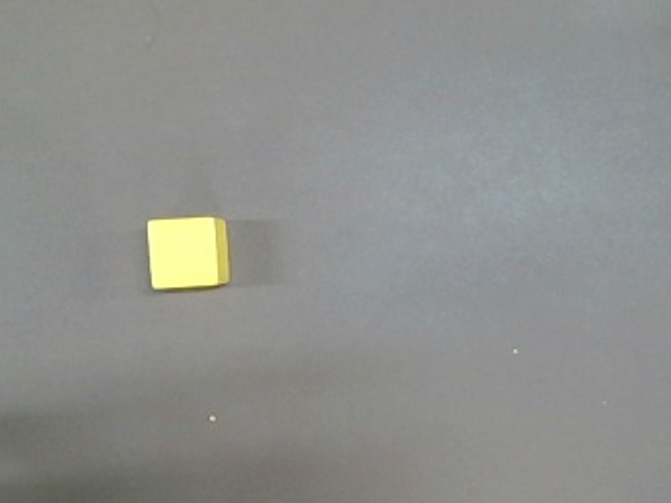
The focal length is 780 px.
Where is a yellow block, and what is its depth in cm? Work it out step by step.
Location: (188, 246)
Edge pixels: (150, 253), (228, 253)
Span in pixels = 228 − 150 = 78 px
Real span ≈ 5.6 cm
Depth = focal length × real span / span in pixels = 780 × 5.6 / 78 = 56.0 cm
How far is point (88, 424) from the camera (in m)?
0.621
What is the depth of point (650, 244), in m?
0.600
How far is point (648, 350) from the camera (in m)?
0.607
